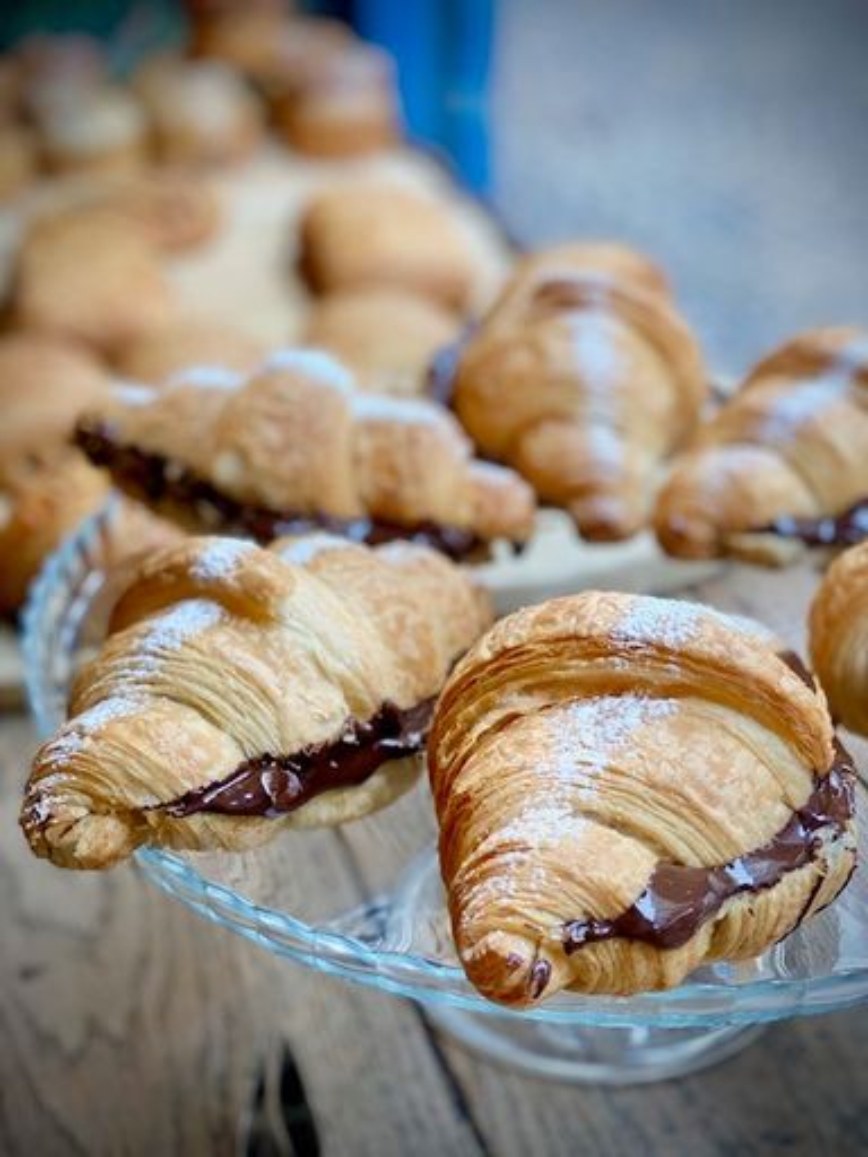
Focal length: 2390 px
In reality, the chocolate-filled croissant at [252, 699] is 7.7 centimetres wide.
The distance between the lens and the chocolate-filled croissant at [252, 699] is 57.7 centimetres.
